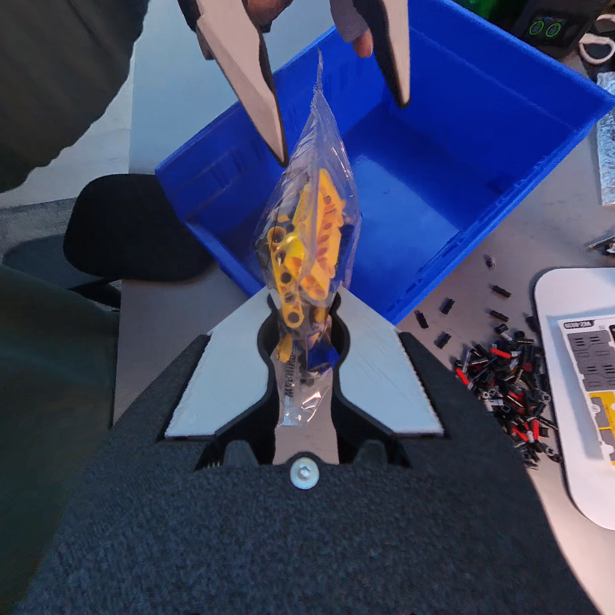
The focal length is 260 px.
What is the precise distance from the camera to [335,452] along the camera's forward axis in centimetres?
24.2

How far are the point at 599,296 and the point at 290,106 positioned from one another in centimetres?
34.9

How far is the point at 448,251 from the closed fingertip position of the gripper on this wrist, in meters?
0.147

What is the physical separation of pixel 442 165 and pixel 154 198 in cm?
33.3

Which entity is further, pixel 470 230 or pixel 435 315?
pixel 435 315

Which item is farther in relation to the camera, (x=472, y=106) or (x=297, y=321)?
(x=472, y=106)

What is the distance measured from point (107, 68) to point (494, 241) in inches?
15.25

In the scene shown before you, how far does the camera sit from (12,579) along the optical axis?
180mm

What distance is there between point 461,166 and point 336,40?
180mm

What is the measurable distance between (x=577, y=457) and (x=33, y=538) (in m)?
0.442

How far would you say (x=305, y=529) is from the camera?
0.145 feet

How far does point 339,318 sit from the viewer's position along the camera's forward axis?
0.103m

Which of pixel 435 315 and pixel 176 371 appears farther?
pixel 435 315

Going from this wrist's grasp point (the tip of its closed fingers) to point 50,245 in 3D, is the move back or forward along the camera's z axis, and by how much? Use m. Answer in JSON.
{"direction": "forward", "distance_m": 0.239}

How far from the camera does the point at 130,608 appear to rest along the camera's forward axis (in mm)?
37

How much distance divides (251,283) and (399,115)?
279mm

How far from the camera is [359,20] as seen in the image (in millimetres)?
137

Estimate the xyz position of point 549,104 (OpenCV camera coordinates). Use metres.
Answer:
(0.198, -0.167, 0.212)

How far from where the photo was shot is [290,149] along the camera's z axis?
0.268m

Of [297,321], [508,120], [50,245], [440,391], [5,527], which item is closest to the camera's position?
[440,391]

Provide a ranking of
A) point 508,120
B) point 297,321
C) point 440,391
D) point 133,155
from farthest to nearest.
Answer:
point 133,155, point 508,120, point 297,321, point 440,391

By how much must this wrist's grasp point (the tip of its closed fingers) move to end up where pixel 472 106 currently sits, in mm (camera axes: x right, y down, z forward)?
(161, -181, 99)

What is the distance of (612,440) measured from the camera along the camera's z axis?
0.717ft

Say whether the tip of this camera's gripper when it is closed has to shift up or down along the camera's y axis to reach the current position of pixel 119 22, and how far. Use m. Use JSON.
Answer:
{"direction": "up", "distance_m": 0.199}

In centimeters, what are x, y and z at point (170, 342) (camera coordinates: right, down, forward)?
(-14.7, 3.7, 27.7)

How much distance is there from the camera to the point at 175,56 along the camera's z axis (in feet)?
1.206

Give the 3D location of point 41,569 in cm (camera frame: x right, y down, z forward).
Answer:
(-20.0, 19.7, 19.4)
